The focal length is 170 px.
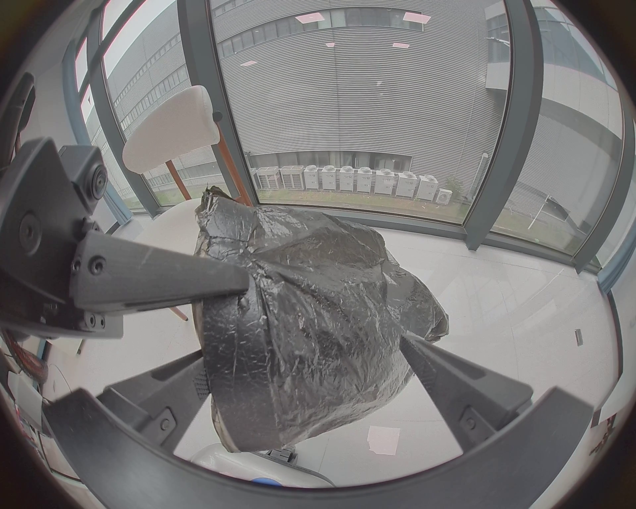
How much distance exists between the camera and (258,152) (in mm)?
889

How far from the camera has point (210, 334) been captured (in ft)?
0.213

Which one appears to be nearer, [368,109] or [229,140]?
[368,109]

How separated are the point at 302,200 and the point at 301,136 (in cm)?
40.2

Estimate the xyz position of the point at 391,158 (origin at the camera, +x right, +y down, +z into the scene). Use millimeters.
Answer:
(374, -487, 743)

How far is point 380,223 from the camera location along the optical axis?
0.952 metres

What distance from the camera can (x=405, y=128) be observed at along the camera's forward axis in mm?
615

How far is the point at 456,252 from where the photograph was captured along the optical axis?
79.0 cm

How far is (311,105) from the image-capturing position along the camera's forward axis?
64.5 cm

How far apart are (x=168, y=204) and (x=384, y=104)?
2099 millimetres

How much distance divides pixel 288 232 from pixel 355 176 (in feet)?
2.945

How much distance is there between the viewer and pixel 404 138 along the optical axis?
25.72 inches

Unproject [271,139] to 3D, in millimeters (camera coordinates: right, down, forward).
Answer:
(-249, -641, 815)

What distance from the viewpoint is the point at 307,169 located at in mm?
912

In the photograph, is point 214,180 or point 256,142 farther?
point 214,180

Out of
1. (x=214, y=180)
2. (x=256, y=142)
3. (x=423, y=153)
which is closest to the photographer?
(x=423, y=153)

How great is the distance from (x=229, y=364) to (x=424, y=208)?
109.3cm

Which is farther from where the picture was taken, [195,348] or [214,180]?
[214,180]

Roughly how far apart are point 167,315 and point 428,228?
1505 mm

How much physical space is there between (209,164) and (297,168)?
65.5cm

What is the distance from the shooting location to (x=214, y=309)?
6.8 cm

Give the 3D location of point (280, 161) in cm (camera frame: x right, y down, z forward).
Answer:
(-21.0, -54.7, 90.9)

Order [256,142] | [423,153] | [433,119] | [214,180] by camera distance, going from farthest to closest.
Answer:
[214,180], [256,142], [423,153], [433,119]
